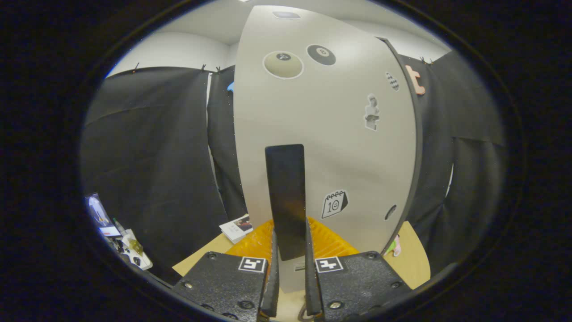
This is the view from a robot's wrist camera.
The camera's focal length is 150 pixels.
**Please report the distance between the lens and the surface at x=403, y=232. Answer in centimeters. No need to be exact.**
61 cm

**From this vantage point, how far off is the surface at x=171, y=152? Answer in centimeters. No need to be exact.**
71 cm

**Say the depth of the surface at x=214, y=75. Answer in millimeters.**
826 mm

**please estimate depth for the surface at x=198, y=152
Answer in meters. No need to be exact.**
0.87 m

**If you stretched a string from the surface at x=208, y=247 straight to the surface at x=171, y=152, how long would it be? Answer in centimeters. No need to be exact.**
71 cm

